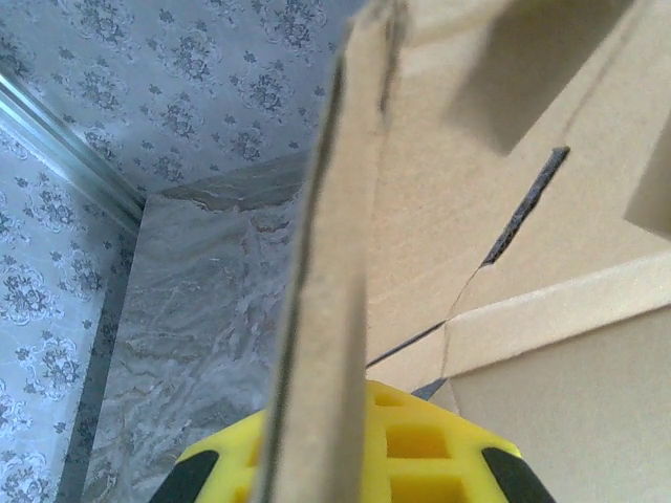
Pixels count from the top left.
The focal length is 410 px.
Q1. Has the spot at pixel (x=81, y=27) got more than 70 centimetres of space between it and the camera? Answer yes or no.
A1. no

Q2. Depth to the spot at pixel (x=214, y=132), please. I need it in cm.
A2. 51.6 centimetres

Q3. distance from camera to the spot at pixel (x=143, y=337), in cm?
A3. 46.6 centimetres

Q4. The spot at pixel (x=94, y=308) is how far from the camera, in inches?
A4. 19.9 inches

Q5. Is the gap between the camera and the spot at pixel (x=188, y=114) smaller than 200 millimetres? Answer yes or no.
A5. no

